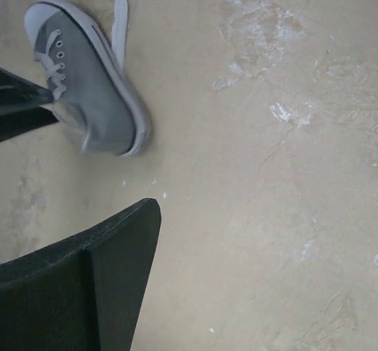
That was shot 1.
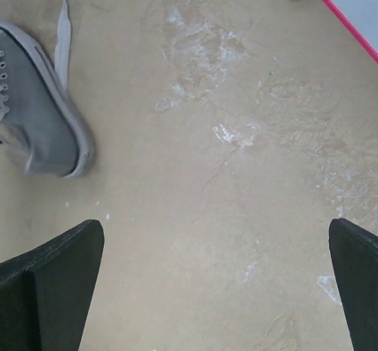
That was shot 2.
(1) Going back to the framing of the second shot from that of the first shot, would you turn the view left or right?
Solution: right
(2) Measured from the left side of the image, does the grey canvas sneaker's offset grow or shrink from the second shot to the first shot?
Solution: grow
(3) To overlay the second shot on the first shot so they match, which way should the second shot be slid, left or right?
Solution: right
